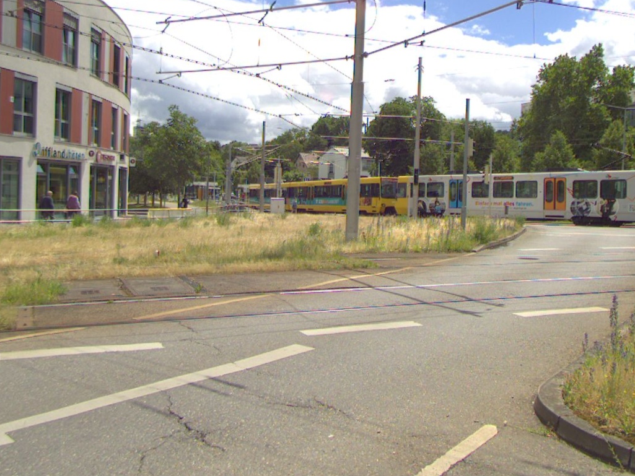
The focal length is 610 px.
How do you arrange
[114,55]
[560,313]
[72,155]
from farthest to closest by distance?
[114,55]
[72,155]
[560,313]

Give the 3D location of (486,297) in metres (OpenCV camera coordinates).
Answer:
(2.43, 0.82, 9.04)

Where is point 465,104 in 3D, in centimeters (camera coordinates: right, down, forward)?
(479, -417, 1976)

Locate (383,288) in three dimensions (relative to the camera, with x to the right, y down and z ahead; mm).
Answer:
(1006, 746, 9534)

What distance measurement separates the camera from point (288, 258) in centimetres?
1252

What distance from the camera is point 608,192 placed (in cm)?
3885

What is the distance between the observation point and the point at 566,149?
6638 cm

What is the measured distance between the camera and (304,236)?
51.2 ft

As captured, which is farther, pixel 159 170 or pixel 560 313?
pixel 159 170

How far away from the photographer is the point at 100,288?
8830 millimetres

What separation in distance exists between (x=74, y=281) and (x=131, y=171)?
149 ft

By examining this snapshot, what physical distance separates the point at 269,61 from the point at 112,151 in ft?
80.8

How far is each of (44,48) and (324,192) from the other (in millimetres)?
33854

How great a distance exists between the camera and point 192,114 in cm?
4594

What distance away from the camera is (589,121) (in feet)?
245

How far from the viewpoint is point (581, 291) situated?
32.0 feet

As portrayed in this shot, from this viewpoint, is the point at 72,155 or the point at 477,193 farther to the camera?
the point at 477,193

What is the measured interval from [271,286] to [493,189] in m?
37.2

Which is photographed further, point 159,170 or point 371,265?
point 159,170

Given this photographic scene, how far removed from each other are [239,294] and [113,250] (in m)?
5.08

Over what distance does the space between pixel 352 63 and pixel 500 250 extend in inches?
247

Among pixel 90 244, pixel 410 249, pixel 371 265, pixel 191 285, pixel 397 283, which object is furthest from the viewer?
pixel 410 249

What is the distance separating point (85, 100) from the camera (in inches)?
1358
